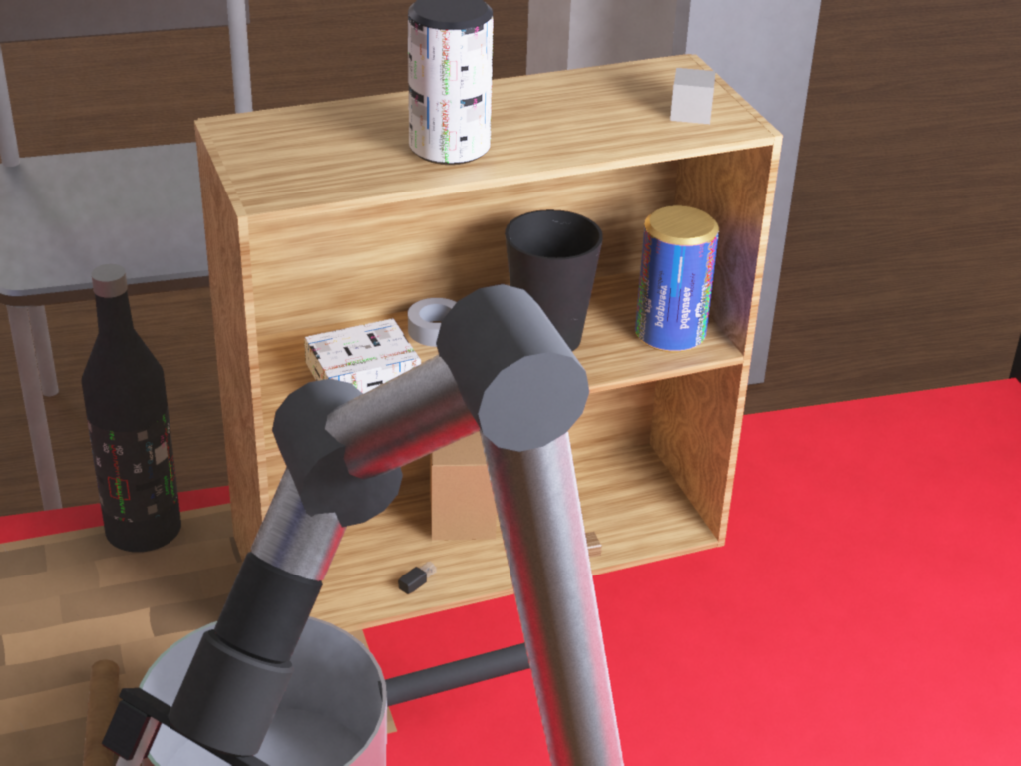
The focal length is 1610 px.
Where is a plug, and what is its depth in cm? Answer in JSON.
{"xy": [416, 577], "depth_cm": 153.8}
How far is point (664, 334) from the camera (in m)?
1.470
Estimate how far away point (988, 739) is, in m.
1.423
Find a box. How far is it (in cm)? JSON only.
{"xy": [462, 492], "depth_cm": 156.9}
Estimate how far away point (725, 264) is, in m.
1.484
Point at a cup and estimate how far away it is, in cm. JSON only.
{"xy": [555, 276], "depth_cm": 141.0}
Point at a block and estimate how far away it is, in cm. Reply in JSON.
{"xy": [692, 95], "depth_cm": 135.3}
